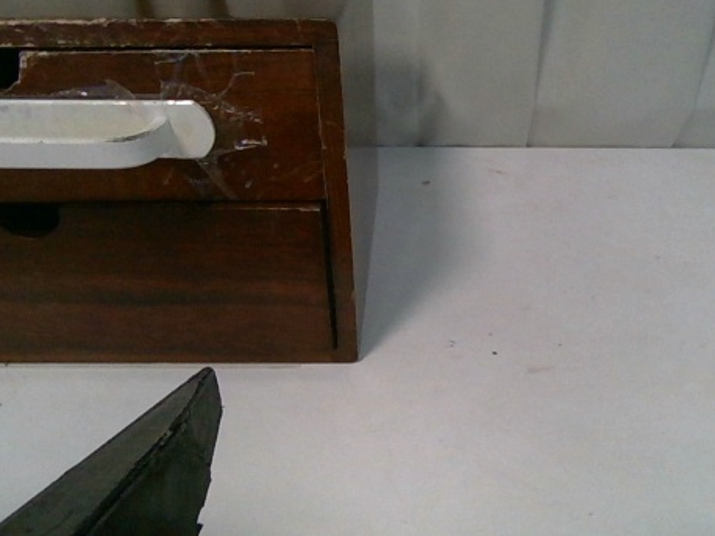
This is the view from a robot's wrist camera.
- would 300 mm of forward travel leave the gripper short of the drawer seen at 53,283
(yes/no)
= no
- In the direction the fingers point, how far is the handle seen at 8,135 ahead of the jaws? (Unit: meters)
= 0.194
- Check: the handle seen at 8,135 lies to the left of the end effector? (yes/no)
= yes
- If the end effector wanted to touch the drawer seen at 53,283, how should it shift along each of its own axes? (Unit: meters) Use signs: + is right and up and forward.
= -0.214, -0.127, 0.219
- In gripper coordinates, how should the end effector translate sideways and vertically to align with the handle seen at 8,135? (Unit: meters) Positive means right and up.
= -0.194, -0.028
